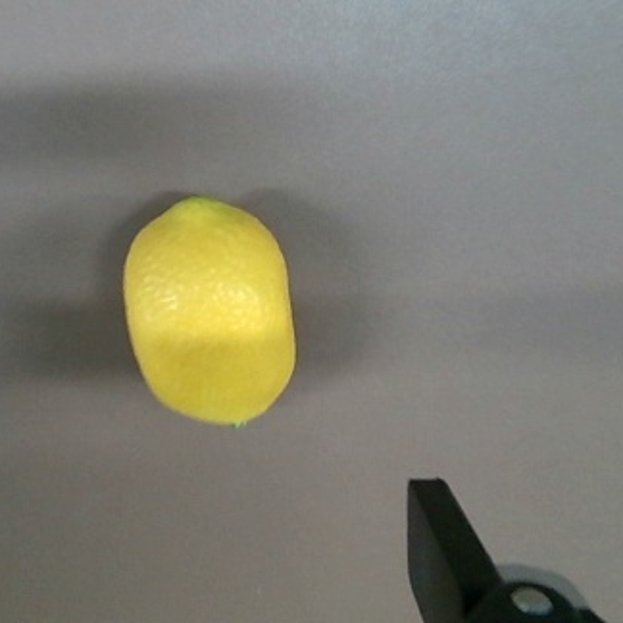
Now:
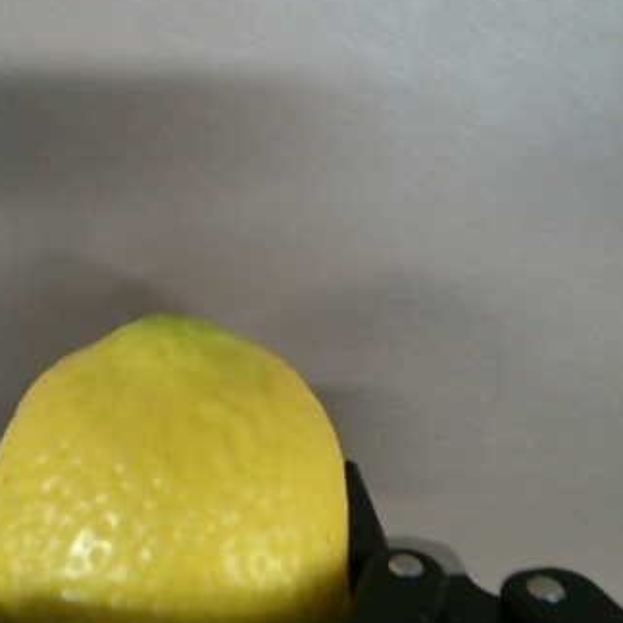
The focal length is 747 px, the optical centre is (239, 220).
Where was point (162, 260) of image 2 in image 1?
[80, 188]
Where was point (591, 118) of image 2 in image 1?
[343, 72]
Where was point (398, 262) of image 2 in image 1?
[231, 177]
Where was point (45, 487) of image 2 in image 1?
moved
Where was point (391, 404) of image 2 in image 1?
hidden
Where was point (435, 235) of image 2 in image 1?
[253, 157]
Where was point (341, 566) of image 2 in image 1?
on the gripper
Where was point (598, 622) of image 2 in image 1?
on the gripper
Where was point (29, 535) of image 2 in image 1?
moved
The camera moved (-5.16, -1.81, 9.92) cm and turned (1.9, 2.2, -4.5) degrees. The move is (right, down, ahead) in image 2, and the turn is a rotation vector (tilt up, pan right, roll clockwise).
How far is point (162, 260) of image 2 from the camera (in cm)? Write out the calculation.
Same point in image 1: (80, 188)
Lens distortion: small
Corrected for the turn = (80, 188) rotated by (-1.9, -2.2, 4.5) degrees = (52, 199)
Disparity in x = 52 - 162 = -110 px
Pixels from centre = 52 - 239 = -187 px
Depth = (focal length * move right - pixels from centre * move ahead) / disparity = (747 * (-5.16) - (-187) * 9.92) / (-110) = (-3854.52 - (-1855.04)) / (-110) = -1999.48 / (-110) = 18.2 cm
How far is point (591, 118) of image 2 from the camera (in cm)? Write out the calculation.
Same point in image 1: (343, 72)
Lens distortion: small
Corrected for the turn = (343, 72) rotated by (-1.9, -2.2, 4.5) degrees = (324, 106)
Disparity in x = 324 - 591 = -267 px
Pixels from centre = 324 - 239 = 85 px
Depth = (focal length * move right - pixels from centre * move ahead) / disparity = (747 * (-5.16) - 85 * 9.92) / (-267) = (-3854.52 - 843.2) / (-267) = -4697.72 / (-267) = 17.6 cm
